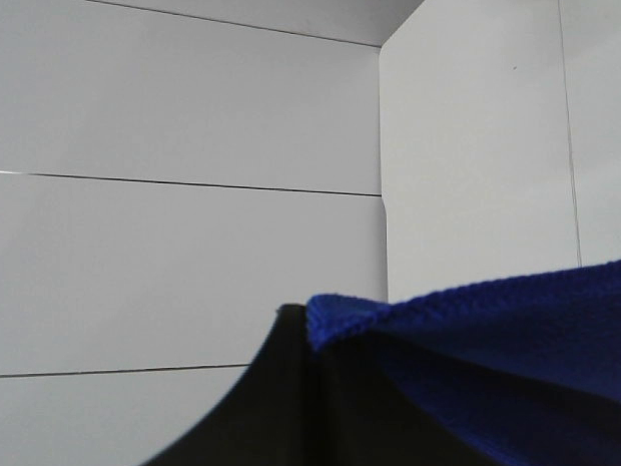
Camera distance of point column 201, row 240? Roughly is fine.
113 cm

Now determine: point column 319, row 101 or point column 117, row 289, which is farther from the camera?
point column 319, row 101

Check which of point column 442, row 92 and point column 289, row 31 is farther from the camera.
point column 289, row 31

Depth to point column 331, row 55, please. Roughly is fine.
125 cm

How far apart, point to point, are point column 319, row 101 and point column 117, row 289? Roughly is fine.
65 cm

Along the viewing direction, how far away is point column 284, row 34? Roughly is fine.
122 cm

